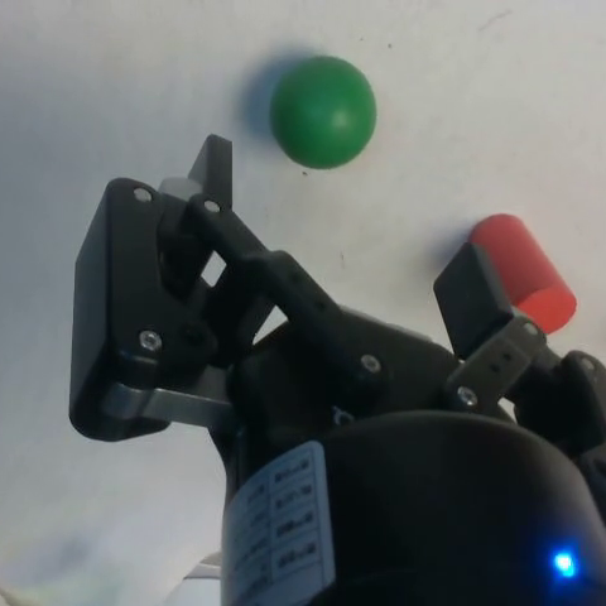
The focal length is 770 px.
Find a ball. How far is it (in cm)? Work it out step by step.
Position in the image: (322, 110)
Edges: (323, 56), (323, 168)
Apparent span = 168 - 56 = 112 px
Actual span ≈ 4.3 cm
Depth = focal length * actual span / apparent span = 770 * 4.3 / 112 = 29.6 cm
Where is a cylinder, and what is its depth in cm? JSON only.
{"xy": [527, 267], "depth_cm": 35.0}
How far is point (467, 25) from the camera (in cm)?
32.2
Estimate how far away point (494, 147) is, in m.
0.359
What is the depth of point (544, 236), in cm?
39.5
